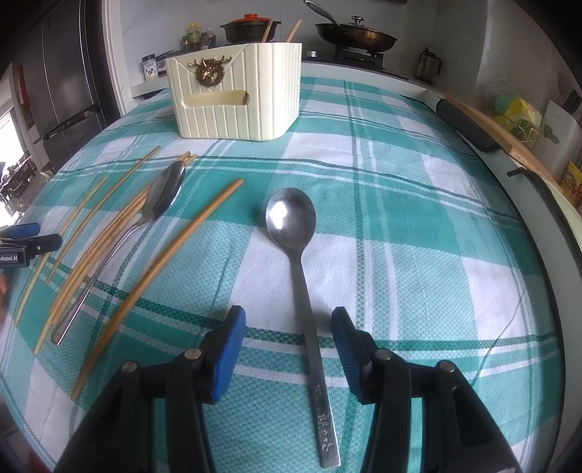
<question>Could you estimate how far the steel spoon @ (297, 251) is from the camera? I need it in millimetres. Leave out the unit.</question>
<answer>152</answer>
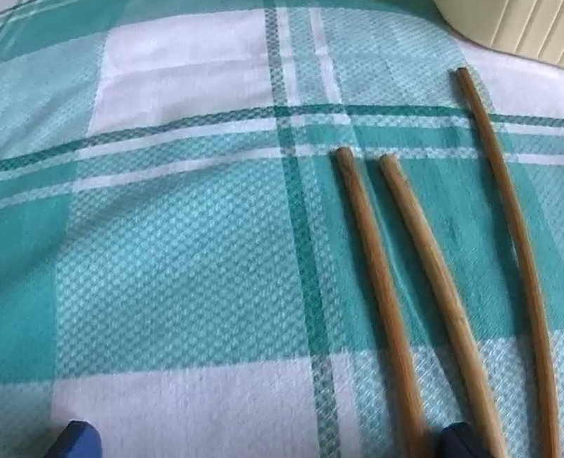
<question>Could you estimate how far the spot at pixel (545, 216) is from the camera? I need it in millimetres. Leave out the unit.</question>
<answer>147</answer>
